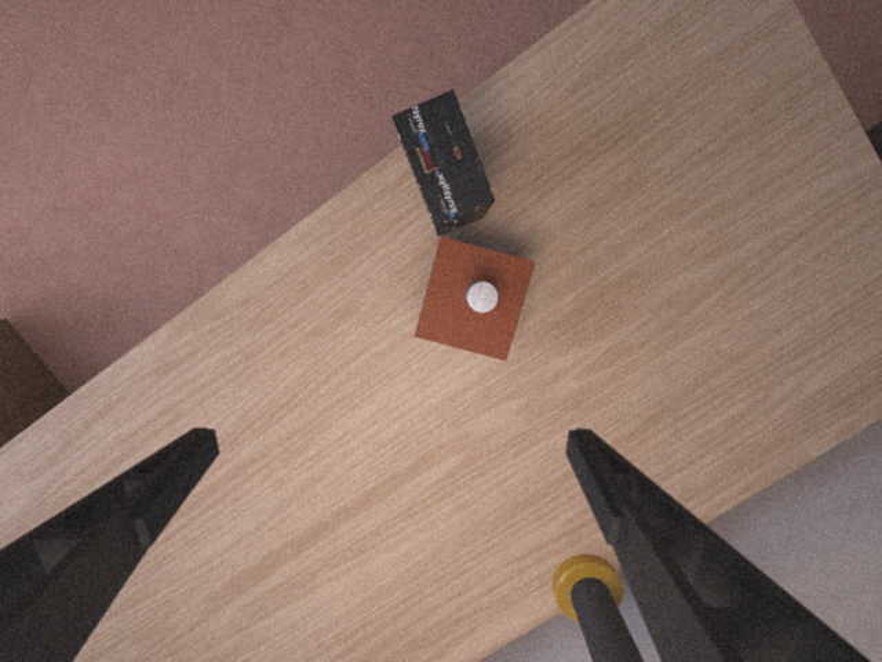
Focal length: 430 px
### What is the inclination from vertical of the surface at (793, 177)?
approx. 90°

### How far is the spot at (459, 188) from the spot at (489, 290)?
approx. 99 millimeters

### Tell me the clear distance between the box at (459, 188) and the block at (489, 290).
approx. 5 millimeters

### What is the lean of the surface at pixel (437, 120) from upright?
approx. 90°

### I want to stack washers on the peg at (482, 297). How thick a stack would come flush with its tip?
approx. 42 millimeters

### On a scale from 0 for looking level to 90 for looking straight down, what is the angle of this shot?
approx. 82°

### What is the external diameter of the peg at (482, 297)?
approx. 29 millimeters

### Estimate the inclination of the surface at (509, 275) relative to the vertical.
approx. 90°

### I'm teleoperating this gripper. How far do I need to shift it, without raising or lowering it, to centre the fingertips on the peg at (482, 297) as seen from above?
approx. 52 millimeters

